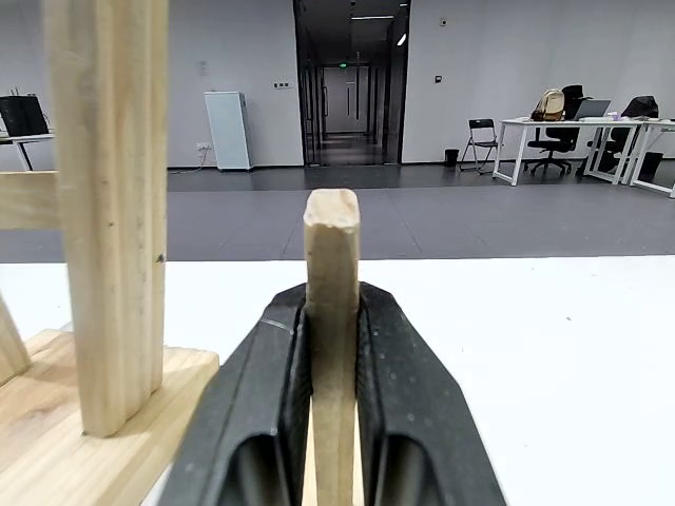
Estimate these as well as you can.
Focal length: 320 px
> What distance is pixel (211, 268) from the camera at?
15.8 inches.
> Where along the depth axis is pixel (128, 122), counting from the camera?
The camera is 4.6 inches from pixel (128, 122).
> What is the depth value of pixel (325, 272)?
Pixel (325, 272) sits about 2.8 inches away.
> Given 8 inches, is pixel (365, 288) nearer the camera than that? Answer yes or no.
yes
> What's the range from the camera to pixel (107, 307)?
It's about 5.2 inches away.
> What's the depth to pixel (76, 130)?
4.2 inches or so.
